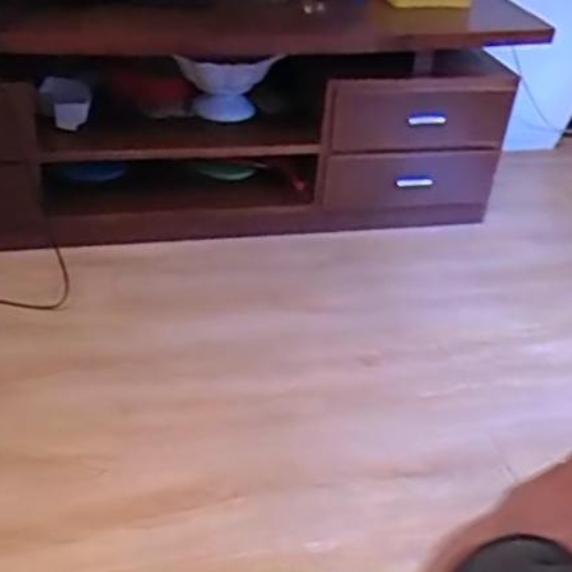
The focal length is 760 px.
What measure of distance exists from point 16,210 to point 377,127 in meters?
0.787

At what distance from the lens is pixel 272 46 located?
1.620 m

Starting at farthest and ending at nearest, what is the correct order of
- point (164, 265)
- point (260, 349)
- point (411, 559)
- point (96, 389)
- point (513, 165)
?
point (513, 165) → point (164, 265) → point (260, 349) → point (96, 389) → point (411, 559)

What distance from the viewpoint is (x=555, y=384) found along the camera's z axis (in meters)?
1.391

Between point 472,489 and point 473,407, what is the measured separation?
18.8 cm

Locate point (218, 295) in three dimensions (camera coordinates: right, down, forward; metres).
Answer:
(-0.140, 0.021, 1.577)

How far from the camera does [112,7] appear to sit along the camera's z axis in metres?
1.475

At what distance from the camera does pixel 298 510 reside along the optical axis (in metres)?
1.147

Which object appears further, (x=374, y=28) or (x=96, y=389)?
(x=374, y=28)

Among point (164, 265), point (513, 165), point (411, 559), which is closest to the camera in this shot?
point (411, 559)

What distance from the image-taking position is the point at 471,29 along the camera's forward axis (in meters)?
1.639

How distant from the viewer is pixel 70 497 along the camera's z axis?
44.06 inches

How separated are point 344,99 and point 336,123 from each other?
5.0cm

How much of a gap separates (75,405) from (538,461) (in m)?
0.773

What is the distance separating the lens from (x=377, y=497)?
1185 millimetres

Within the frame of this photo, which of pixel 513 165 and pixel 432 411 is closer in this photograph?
pixel 432 411

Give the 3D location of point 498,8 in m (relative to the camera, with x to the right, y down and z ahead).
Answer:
(0.461, -0.600, 1.664)

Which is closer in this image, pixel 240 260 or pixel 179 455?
pixel 179 455

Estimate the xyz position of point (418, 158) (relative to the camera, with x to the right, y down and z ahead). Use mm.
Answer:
(291, -279, 1683)

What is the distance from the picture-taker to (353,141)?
162.2 cm

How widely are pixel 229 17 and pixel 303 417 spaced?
2.696 feet

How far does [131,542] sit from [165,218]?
774mm

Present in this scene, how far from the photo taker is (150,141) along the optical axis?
162.6 cm
